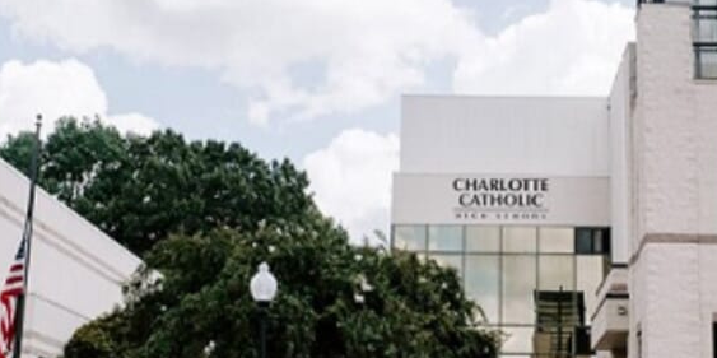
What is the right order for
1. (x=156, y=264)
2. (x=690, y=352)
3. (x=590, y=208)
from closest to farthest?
(x=690, y=352) < (x=156, y=264) < (x=590, y=208)

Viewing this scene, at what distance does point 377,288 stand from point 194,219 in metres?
29.7

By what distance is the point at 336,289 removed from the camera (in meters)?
32.7

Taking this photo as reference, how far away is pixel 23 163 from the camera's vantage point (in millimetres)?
65459

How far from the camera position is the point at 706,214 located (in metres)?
30.2

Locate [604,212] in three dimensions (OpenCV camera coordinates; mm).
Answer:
(9192, 1238, 55160)

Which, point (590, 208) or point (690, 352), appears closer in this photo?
point (690, 352)

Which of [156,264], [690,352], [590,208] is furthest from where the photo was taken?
[590,208]

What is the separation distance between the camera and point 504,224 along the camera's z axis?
55470mm

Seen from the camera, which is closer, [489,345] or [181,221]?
[489,345]

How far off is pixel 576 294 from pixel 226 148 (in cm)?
1808

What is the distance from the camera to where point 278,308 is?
103ft

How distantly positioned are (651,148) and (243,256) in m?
9.13

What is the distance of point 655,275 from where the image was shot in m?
30.0

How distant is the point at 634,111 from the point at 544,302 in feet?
78.0

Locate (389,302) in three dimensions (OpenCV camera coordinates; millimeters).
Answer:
(672, 2718, 32471)

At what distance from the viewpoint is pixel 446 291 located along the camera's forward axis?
35677mm

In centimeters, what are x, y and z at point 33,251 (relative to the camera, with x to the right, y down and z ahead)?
(-919, 206, 4188)

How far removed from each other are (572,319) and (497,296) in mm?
2925

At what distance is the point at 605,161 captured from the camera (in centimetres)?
5630

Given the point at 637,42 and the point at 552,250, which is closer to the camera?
the point at 637,42

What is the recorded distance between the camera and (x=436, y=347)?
33.7 meters

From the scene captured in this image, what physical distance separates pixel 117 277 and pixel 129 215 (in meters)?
12.9
